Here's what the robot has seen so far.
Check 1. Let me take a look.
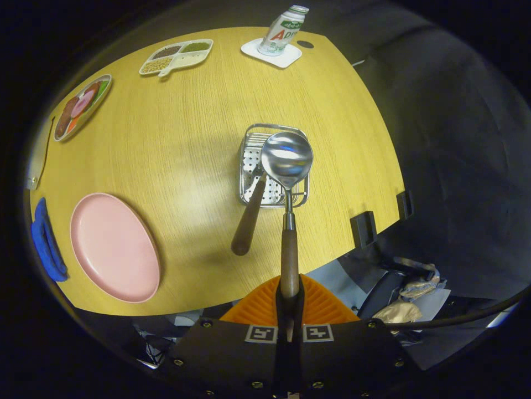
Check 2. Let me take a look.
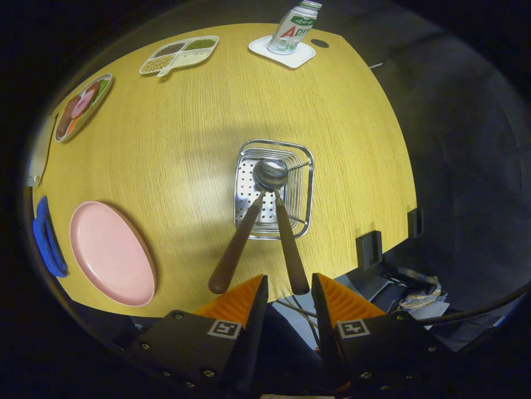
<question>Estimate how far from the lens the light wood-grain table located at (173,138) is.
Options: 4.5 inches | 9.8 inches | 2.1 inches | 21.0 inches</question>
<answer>9.8 inches</answer>
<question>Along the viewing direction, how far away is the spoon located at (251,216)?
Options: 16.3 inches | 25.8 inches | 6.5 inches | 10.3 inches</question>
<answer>6.5 inches</answer>
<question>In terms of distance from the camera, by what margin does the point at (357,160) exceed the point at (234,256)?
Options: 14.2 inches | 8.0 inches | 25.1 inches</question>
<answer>8.0 inches</answer>
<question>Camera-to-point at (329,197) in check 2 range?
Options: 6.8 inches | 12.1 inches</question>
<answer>12.1 inches</answer>
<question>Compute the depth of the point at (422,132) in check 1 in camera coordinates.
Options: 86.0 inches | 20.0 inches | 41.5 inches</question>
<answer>20.0 inches</answer>
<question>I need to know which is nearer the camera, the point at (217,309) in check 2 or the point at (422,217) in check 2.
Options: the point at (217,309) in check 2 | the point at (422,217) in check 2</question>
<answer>the point at (217,309) in check 2</answer>
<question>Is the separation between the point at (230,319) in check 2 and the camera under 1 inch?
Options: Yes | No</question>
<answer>No</answer>
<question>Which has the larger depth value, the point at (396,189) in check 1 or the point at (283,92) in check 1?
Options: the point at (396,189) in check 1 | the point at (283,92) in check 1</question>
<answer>the point at (396,189) in check 1</answer>
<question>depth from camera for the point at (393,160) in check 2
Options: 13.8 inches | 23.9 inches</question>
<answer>13.8 inches</answer>
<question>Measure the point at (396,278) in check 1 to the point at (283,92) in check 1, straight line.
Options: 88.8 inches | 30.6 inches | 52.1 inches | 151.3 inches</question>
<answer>52.1 inches</answer>
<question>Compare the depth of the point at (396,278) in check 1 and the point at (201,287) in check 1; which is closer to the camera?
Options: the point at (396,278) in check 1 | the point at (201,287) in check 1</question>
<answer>the point at (201,287) in check 1</answer>
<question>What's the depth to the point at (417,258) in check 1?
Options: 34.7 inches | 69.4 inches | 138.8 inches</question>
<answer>34.7 inches</answer>
